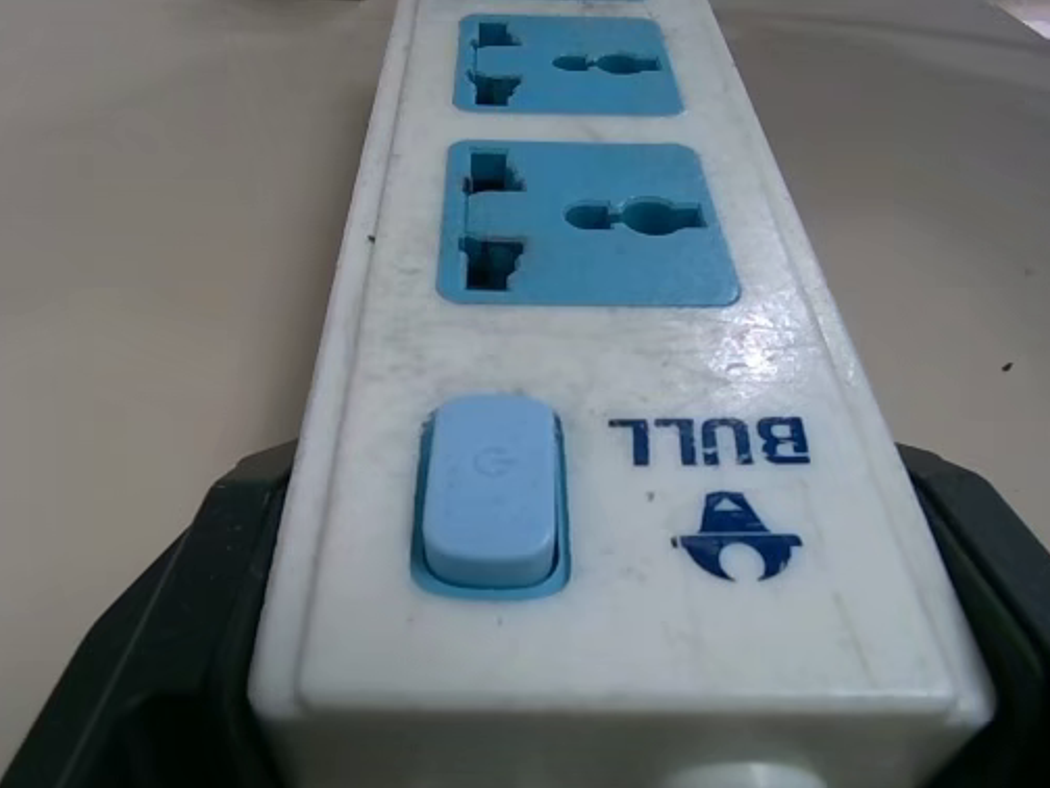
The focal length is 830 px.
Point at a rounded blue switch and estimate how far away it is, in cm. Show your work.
Location: (490, 480)
Edge pixels: (425, 487), (558, 495)
Size in pixels = sqrt((558 - 425)**2 + (495 - 487)**2) = 133 px
Actual size ~ 1.1 cm
Depth = focal length * actual size / size in pixels = 830 * 1.1 / 133 = 6.9 cm
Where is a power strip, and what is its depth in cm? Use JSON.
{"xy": [611, 584], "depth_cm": 6.6}
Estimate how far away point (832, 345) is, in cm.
8.5
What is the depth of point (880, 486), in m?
0.072
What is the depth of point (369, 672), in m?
0.061
